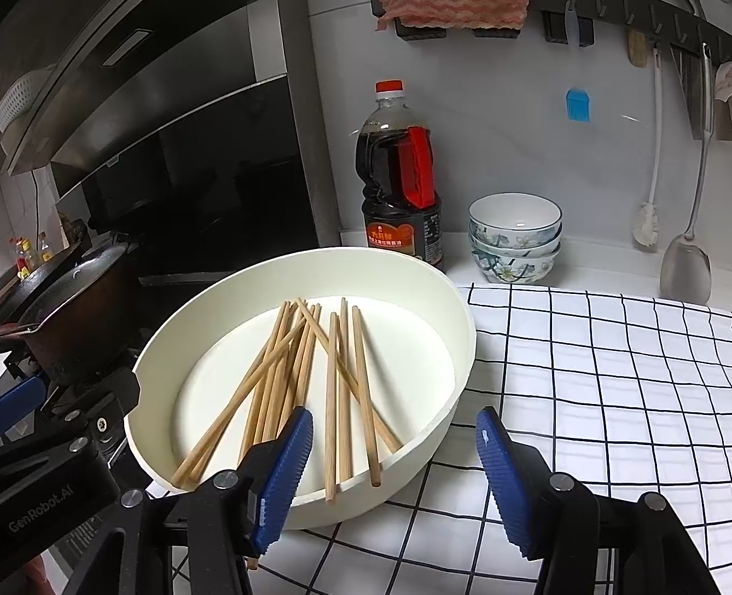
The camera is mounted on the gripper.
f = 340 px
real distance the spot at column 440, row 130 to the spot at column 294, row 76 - 21 cm
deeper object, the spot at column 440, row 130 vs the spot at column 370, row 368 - The spot at column 440, row 130
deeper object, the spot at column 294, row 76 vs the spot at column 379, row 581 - The spot at column 294, row 76
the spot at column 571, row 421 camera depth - 22 cm
